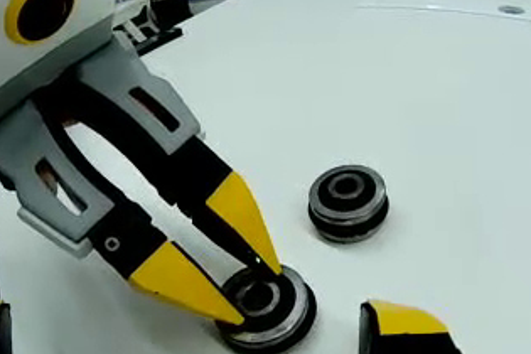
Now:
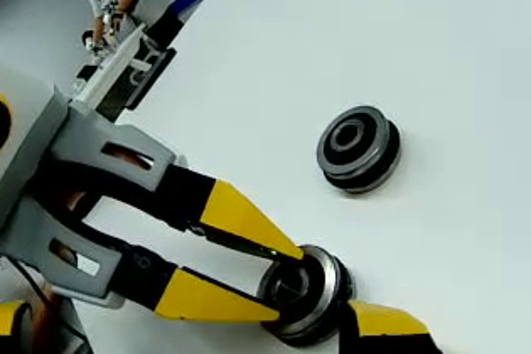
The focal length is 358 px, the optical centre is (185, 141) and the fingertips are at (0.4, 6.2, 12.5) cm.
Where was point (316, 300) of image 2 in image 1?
[282, 317]
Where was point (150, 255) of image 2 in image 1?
[144, 217]
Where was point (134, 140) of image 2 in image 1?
[164, 96]
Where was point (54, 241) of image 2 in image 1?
[43, 162]
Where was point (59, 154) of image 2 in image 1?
[84, 75]
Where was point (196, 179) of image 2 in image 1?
[213, 161]
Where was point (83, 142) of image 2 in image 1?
[113, 75]
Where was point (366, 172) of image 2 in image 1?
[352, 226]
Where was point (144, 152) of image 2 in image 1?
[171, 112]
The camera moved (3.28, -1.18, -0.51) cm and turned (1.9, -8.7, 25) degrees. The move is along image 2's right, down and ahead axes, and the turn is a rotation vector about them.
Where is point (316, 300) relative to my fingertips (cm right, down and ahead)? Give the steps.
In image 1: (282, 317)
Lens distortion: noticeable, but triangulation still works here
Corrected for the turn = (282, 317) rotated by (-1.9, 8.7, -25) degrees = (420, 270)
Shift in x = 420 - 316 = 104 px
Pixels from centre = 420 - 185 = 235 px
Depth = (focal length * move right - pixels from centre * move ahead) / shift = (358 * 3.28 - 235 * (-0.51)) / 104 = (1174.24 - (-119.85)) / 104 = 1294.09 / 104 = 12.4 cm
Right of the camera ≈ 5.2 cm
Down from the camera ≈ 6.2 cm
Offset = (right, down, depth) - fingertips = (5.2, 6.2, 12.4) - (0.4, 6.2, 12.5) = (4.8, 0.0, -0.1) cm
Between the fingers? maybe
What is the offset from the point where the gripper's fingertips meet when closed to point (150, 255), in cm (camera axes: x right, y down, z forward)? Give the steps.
In image 1: (144, 217)
Lens distortion: small
Corrected for the turn = (144, 217) rotated by (-1.9, 8.7, -25) degrees = (236, 228)
Shift in x = 236 - 150 = 86 px
Pixels from centre = 236 - 185 = 51 px
Depth = (focal length * move right - pixels from centre * move ahead) / shift = (358 * 3.28 - 51 * (-0.51)) / 86 = (1174.24 - (-26.01)) / 86 = 1200.25 / 86 = 14.0 cm
Right of the camera = (x - centre x) * depth / focal length = (150 - 185) * 14.0 / 358 = -1.4 cm
Down from the camera = (y - centre y) * depth / focal length = (255 - 141) * 14.0 / 358 = 4.5 cm
Offset = (right, down, depth) - fingertips = (-1.4, 4.5, 14.0) - (0.4, 6.2, 12.5) = (-1.8, -1.7, 1.5) cm
Between the fingers? maybe
